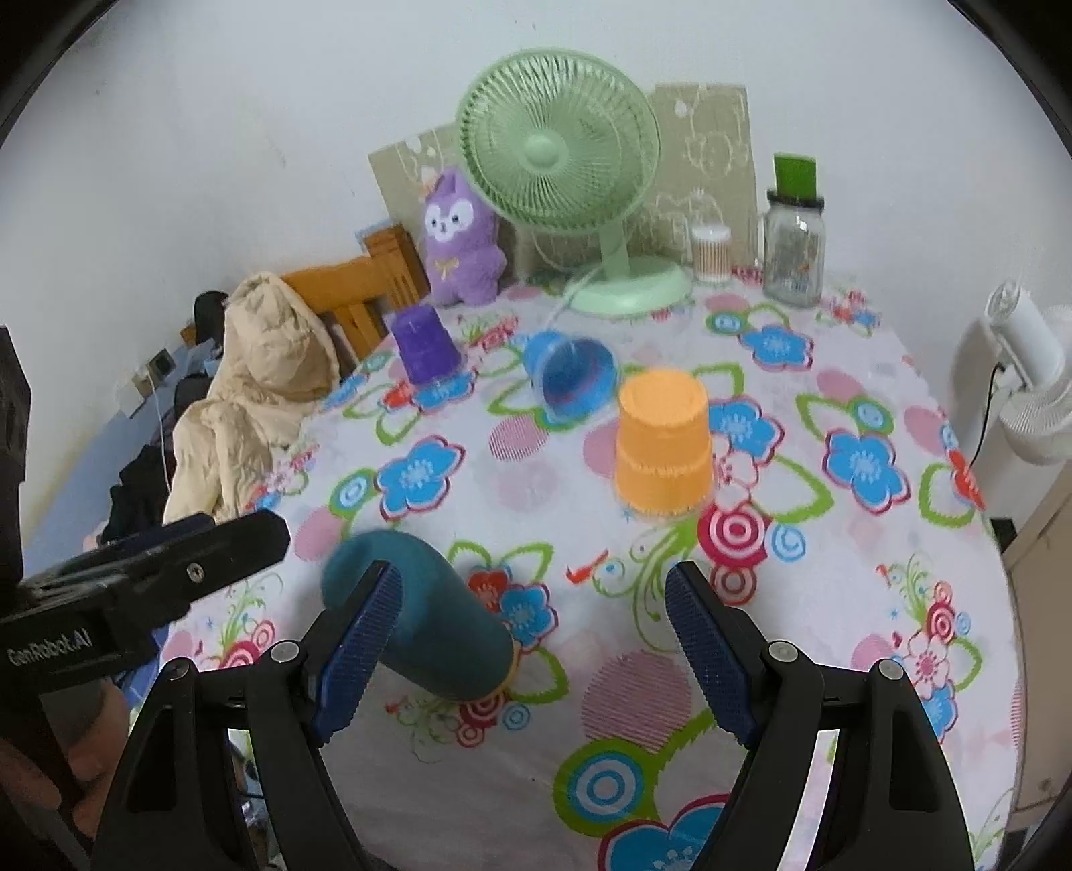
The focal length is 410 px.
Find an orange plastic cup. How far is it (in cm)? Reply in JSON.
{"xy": [664, 476], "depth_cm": 23.4}
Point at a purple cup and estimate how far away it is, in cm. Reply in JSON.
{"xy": [429, 355], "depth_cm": 42.7}
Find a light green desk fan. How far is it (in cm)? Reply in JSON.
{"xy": [556, 134], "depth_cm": 29.5}
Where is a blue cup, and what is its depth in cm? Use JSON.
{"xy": [448, 645], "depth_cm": 15.3}
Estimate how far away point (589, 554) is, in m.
0.26
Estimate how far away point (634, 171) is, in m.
0.32
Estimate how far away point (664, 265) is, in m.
0.50
